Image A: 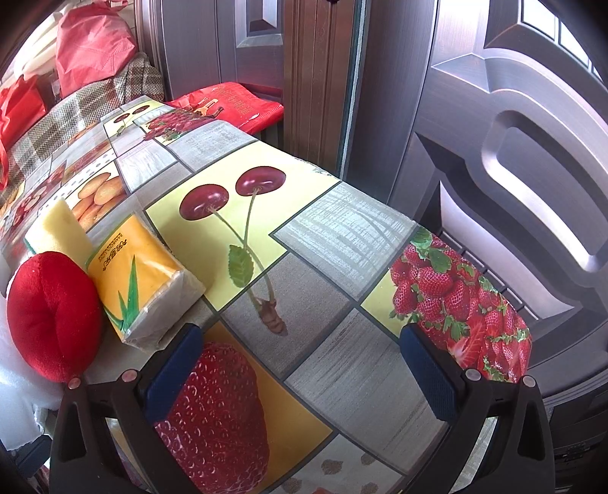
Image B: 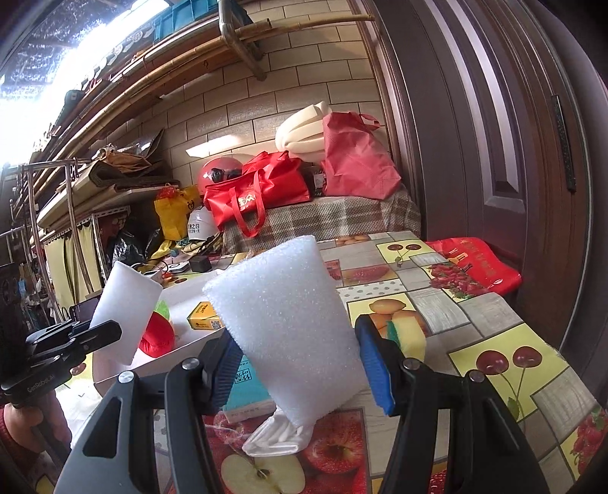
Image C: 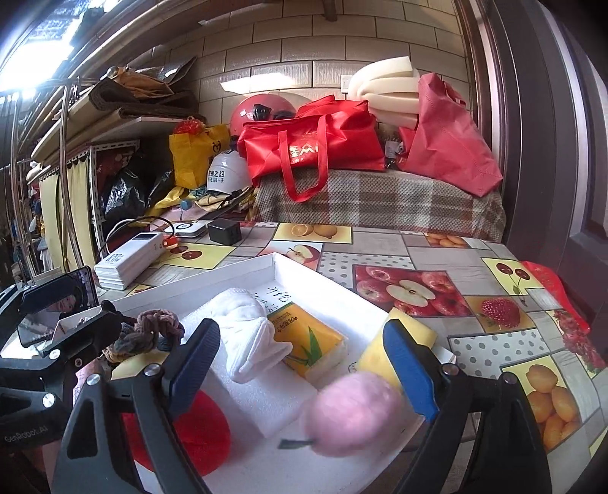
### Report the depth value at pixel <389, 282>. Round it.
Depth: 12 inches.

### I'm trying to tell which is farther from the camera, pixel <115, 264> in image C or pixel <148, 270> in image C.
My answer is pixel <148, 270> in image C.

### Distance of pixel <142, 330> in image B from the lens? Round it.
That's 7 inches.

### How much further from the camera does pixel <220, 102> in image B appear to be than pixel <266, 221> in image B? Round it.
It's 7 inches deeper.

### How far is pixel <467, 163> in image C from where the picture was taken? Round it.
Estimated at 17 inches.

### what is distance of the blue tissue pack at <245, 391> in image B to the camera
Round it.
7 inches or so.

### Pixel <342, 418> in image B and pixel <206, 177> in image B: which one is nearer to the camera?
Looks like pixel <342, 418> in image B.

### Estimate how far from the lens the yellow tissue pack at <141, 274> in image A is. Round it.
4 inches from the camera.

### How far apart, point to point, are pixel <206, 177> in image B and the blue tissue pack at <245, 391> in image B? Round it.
Best guess: 38 inches.

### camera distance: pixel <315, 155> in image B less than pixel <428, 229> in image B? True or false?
false

